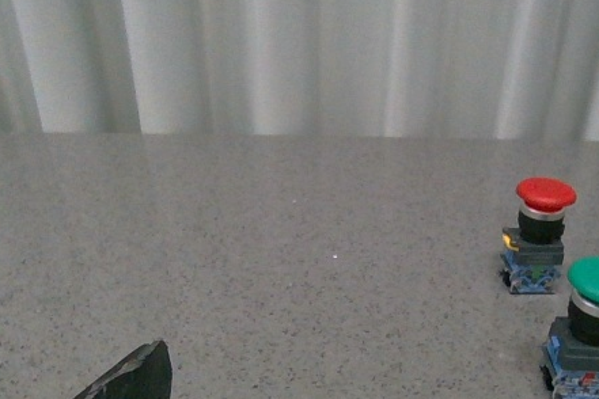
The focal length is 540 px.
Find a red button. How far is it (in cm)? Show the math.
Position in the image: (545, 194)
Edge pixels: (516, 190), (576, 199)
Size in pixels = √((576 − 516)² + (199 − 190)²) = 61 px
True size ≈ 3.7 cm
Distance from the camera = focal length × true size / size in pixels = 540 × 3.7 / 61 = 32.8 cm
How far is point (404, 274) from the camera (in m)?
0.401
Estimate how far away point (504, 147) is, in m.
0.646
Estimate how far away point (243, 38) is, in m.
0.624
